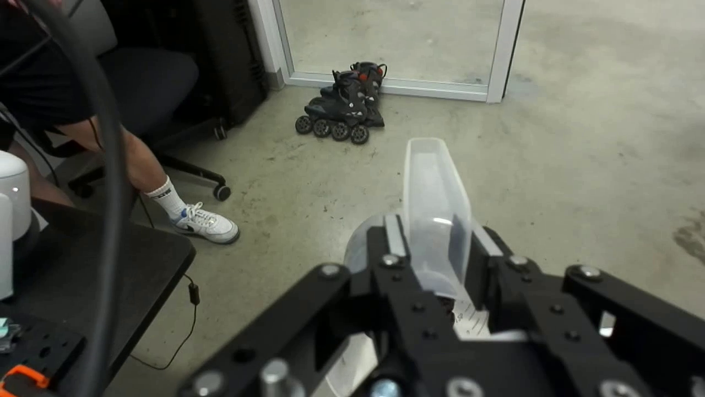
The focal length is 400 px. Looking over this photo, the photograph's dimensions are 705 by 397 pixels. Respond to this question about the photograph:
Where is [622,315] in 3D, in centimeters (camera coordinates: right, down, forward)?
(7.0, 3.0, 10.5)

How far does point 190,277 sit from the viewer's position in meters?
1.464

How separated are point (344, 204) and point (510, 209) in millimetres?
641

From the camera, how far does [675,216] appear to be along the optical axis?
1442mm

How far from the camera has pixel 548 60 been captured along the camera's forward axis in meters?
2.231

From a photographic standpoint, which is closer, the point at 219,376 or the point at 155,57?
the point at 219,376

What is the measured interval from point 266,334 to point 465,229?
0.087 m

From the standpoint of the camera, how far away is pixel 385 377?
0.278 feet

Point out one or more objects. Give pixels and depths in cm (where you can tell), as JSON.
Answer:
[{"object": "translucent handle", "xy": [432, 193], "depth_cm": 17.5}, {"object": "jar wall", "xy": [471, 320]}]

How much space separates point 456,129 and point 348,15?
140.6cm

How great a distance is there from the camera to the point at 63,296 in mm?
448

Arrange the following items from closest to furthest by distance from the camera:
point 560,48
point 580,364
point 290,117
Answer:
point 580,364 → point 290,117 → point 560,48

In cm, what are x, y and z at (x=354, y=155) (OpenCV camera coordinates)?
(1.3, -19.3, 182.5)

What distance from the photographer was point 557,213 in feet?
4.926

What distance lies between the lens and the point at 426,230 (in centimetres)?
15.8

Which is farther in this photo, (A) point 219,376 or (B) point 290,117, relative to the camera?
(B) point 290,117

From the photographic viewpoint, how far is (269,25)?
205.5 cm

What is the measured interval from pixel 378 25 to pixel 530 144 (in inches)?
55.66
